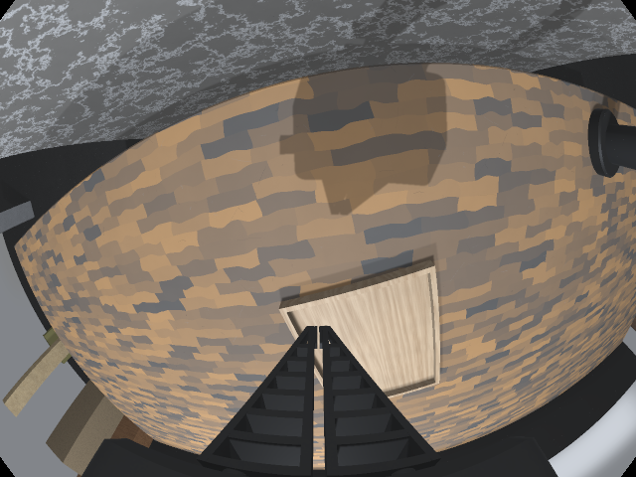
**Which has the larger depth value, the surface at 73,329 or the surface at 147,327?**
The surface at 73,329

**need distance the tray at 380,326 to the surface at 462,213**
0.134 metres

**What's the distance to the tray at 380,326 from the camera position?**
0.223 metres

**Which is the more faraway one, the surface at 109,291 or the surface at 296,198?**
The surface at 109,291

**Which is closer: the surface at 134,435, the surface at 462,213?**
The surface at 462,213

